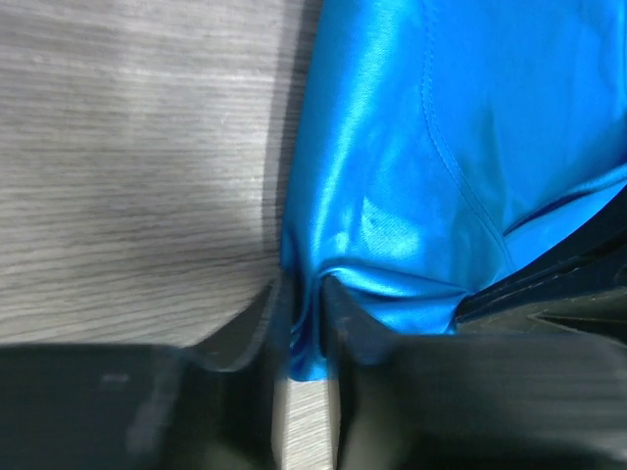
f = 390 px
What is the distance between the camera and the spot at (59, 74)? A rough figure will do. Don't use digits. ninety-nine millimetres
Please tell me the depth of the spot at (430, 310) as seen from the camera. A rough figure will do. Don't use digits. one hundred eighty-four millimetres
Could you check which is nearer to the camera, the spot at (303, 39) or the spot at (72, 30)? the spot at (72, 30)
